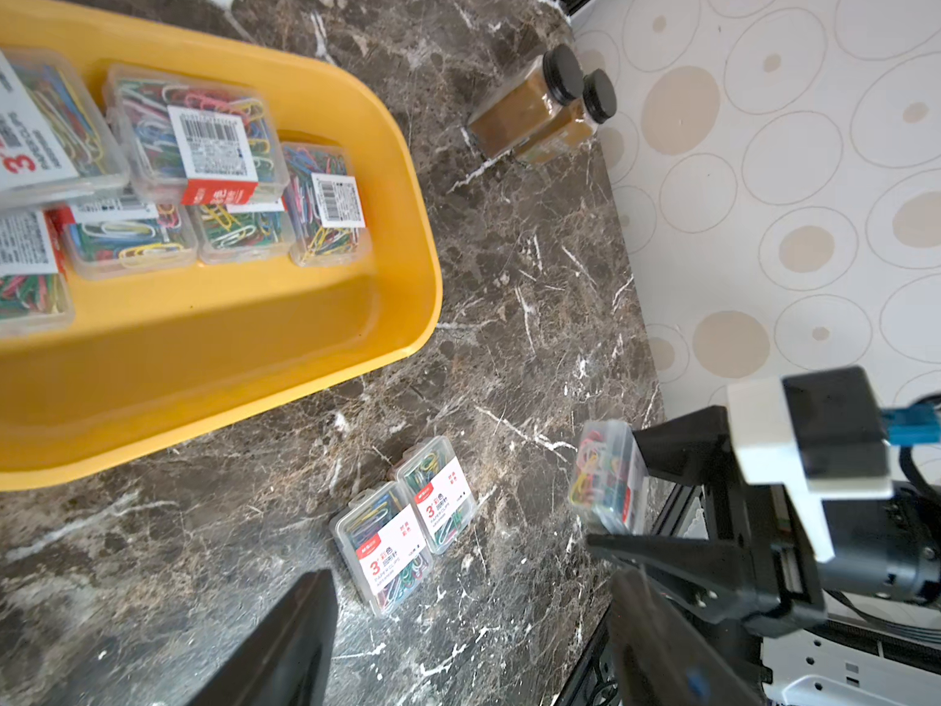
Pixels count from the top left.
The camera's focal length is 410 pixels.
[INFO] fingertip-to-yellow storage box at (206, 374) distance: 20.5 cm
